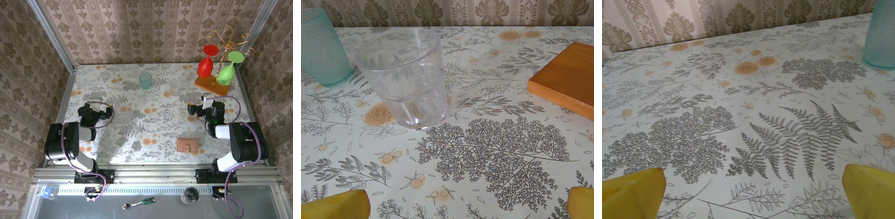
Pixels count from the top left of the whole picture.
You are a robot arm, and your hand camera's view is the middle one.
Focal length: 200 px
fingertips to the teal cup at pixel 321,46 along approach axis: 9.0 in.
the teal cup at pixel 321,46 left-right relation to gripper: Left.
